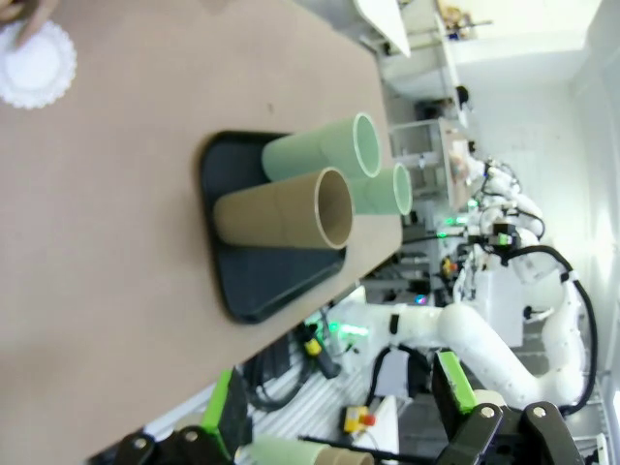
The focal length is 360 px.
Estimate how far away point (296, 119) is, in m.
0.606
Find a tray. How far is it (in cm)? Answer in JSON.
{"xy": [262, 278], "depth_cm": 50.5}
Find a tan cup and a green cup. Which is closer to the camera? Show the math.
Tan cup: pixel (302, 212), depth ≈ 34.7 cm
Green cup: pixel (345, 144), depth ≈ 43.3 cm
Compare the depths: 34.7 < 43.3
Answer: tan cup
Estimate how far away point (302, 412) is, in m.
0.821
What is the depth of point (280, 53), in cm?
57.5
